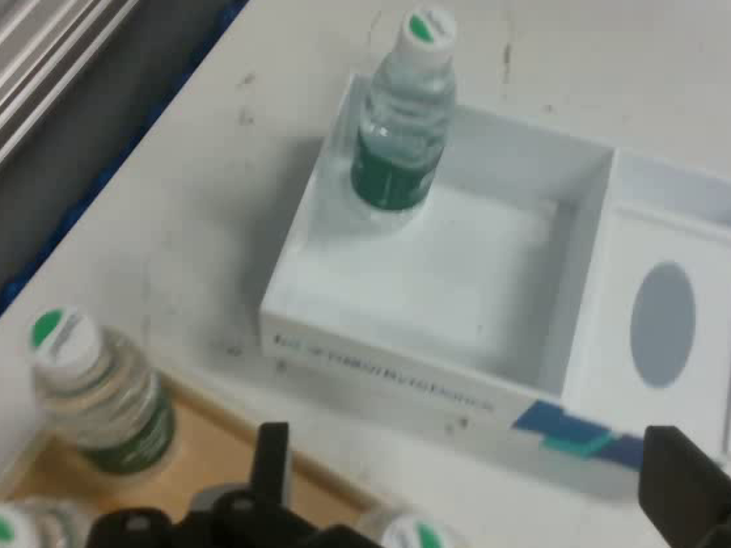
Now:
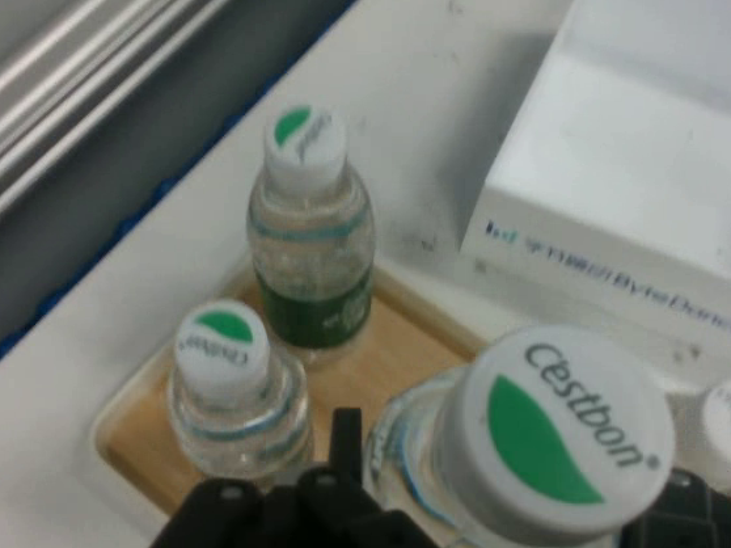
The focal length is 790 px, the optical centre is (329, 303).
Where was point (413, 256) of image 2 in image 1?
[219, 363]
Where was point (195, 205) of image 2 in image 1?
[16, 336]
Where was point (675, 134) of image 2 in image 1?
[442, 222]
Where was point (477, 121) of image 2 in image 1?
[272, 226]
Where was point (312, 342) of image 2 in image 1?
[124, 471]
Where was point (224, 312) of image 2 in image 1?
out of view
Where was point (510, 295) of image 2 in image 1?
[306, 390]
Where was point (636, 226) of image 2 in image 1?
[411, 312]
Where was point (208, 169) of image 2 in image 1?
[26, 300]
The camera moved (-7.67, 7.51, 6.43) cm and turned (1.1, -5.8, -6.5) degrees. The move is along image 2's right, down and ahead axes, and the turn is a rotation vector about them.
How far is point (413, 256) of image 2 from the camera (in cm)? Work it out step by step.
Match in image 1: (219, 363)
Lens distortion: small
Without the rotation = (219, 363) rotated by (-1.1, 5.8, 6.5) degrees = (293, 369)
Disparity in x = 293 - 413 = -120 px
Pixels from centre = 293 - 329 = -36 px
Depth = (focal length * move right - pixels from centre * move ahead) / disparity = (790 * (-7.67) - (-36) * 6.43) / (-120) = (-6059.3 - (-231.48)) / (-120) = -5827.82 / (-120) = 48.6 cm
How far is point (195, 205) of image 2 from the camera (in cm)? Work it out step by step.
Match in image 1: (16, 336)
Lens distortion: small
Without the rotation = (16, 336) rotated by (-1.1, 5.8, 6.5) degrees = (102, 320)
Disparity in y = 320 - 205 = 115 px
Pixels from centre = 320 - 303 = 17 px
Depth = (focal length * move down - pixels from centre * move ahead) / disparity = (790 * 7.51 - 17 * 6.43) / 115 = (5932.9 - 109.31) / 115 = 5823.59 / 115 = 50.6 cm
